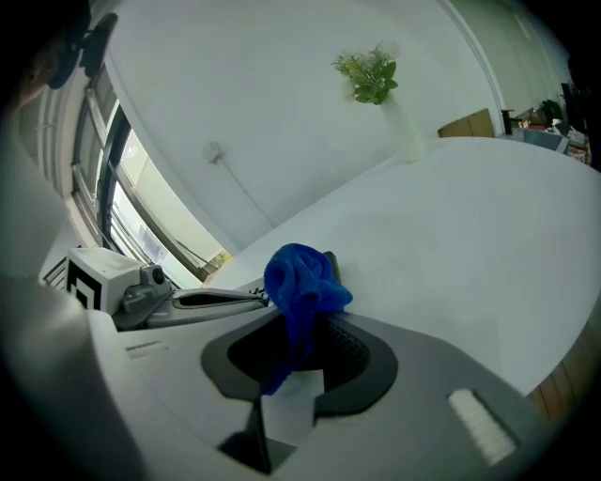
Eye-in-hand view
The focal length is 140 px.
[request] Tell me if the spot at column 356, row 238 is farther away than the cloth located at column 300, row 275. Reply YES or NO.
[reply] YES.
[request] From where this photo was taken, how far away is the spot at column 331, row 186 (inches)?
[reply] Estimated at 26.5 inches.
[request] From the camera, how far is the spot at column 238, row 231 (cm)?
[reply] Roughly 79.4 centimetres from the viewpoint.
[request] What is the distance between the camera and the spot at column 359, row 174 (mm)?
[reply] The depth is 639 millimetres.
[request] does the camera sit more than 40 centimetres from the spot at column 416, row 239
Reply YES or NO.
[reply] NO.
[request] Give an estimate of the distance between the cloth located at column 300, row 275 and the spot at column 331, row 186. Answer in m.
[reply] 0.654 metres
